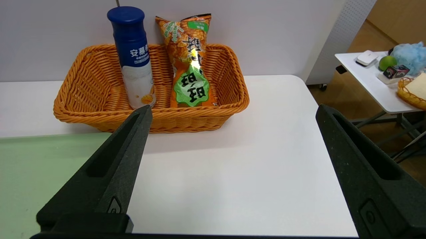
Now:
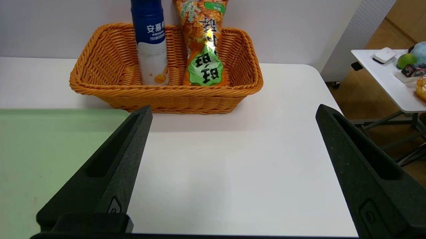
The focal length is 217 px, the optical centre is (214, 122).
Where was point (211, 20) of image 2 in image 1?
[195, 40]
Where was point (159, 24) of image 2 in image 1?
[143, 48]
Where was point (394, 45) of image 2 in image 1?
[375, 46]
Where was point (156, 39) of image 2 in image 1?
[140, 62]
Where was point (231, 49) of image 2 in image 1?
[217, 65]
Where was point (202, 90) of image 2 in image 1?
[189, 112]
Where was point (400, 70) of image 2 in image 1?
[382, 72]
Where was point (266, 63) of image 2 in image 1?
[251, 76]
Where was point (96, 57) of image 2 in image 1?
[81, 81]
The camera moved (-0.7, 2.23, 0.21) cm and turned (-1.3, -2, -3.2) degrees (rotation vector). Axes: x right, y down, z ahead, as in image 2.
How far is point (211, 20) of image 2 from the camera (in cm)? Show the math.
Same point in image 1: (195, 40)
Lens distortion: small
Corrected for the turn = (195, 40) rotated by (1.3, 2, 3.2) degrees = (207, 34)
Disparity in y = 34 - 20 = 14 px
Pixels from centre = 34 - 122 = -88 px
Depth = (focal length * move down - pixels from centre * move ahead) / disparity = (217 * 2.23 - (-88) * 0.21) / 14 = (483.91 - (-18.48)) / 14 = 502.39 / 14 = 35.9 cm
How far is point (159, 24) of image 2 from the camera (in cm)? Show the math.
Same point in image 1: (143, 48)
Lens distortion: small
Corrected for the turn = (143, 48) rotated by (1.3, 2, 3.2) degrees = (155, 40)
Disparity in y = 40 - 24 = 16 px
Pixels from centre = 40 - 122 = -82 px
Depth = (focal length * move down - pixels from centre * move ahead) / disparity = (217 * 2.23 - (-82) * 0.21) / 16 = (483.91 - (-17.22)) / 16 = 501.13 / 16 = 31.3 cm
